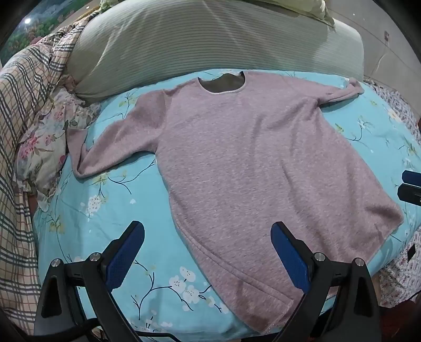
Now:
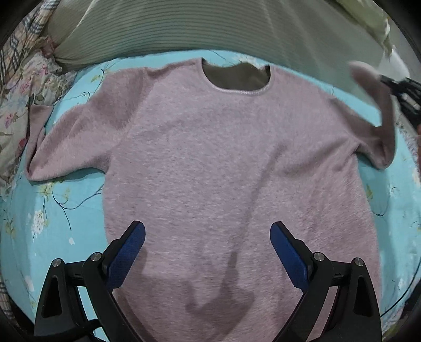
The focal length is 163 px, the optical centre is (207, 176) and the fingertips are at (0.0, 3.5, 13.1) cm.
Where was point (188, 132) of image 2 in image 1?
[204, 120]
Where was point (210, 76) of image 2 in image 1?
[206, 87]
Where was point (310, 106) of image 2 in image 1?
[277, 89]
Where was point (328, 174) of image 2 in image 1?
[300, 123]
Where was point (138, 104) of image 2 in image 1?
[166, 112]
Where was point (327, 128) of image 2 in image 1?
[292, 97]
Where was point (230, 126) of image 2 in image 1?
[228, 111]
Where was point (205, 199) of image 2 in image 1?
[224, 148]
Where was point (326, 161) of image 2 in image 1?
[296, 116]
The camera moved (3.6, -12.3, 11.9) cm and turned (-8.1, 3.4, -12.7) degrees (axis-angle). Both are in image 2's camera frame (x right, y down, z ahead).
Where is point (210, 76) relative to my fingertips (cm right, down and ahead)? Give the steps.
In image 1: (206, 87)
Lens distortion: too large to triangulate
Depth by eye ≈ 27.2 cm
Right of the camera ≈ 0.5 cm
Down from the camera ≈ -19.2 cm
Offset = (right, down, depth) − fingertips = (0.5, -19.2, 27.2) − (0.0, 3.5, 13.1) = (0.5, -22.7, 14.1) cm
If I closed now, would that point be between the fingertips? no
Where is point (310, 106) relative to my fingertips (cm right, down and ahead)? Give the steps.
In image 1: (277, 89)
Lens distortion: too large to triangulate
Depth by eye ≈ 23.4 cm
Right of the camera ≈ 18.9 cm
Down from the camera ≈ -12.7 cm
Offset = (right, down, depth) − fingertips = (18.9, -12.7, 23.4) − (0.0, 3.5, 13.1) = (18.9, -16.2, 10.3) cm
If I closed now, would that point be between the fingertips? no
